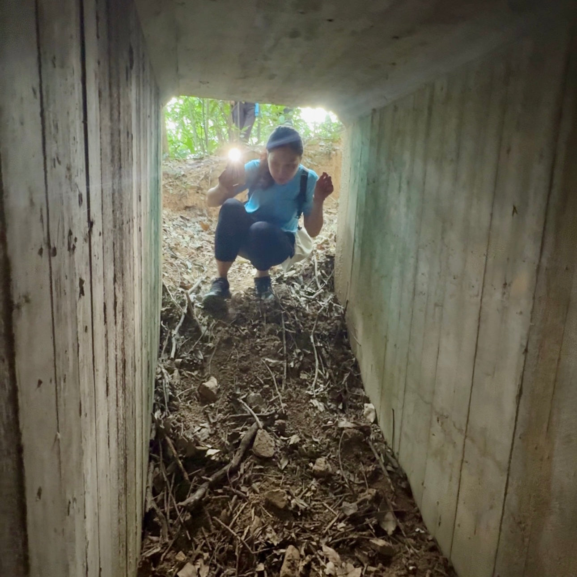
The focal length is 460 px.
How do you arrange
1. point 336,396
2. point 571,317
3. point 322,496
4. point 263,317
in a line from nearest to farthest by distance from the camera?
point 571,317, point 322,496, point 336,396, point 263,317

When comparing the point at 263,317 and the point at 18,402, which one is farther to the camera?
the point at 263,317

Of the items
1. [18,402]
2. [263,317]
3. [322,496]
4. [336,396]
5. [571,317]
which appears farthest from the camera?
[263,317]

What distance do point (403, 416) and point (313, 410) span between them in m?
0.60

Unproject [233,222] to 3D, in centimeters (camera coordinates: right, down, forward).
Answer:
(-41, -50, 347)

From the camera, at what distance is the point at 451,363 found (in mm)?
1848

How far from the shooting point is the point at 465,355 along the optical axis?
5.72 feet

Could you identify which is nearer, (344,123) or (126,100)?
(126,100)

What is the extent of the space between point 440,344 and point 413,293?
13.8 inches

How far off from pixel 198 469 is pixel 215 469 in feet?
0.28

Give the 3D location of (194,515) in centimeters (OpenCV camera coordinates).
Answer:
(-42, 103, 211)

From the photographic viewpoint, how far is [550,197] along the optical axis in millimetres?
1313

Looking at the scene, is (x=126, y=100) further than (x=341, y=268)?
No

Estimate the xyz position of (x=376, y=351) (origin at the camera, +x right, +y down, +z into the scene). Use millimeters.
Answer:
(511, 368, 2703)

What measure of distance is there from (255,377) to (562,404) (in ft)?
6.32

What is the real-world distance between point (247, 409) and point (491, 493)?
1436mm

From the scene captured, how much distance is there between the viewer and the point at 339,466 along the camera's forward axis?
241cm

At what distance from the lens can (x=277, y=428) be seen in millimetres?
2576

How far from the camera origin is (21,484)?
650mm

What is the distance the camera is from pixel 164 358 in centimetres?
290

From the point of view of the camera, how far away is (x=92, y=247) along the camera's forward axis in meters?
0.90

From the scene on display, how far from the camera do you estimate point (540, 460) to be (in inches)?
52.2

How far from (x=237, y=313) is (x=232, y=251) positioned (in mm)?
497
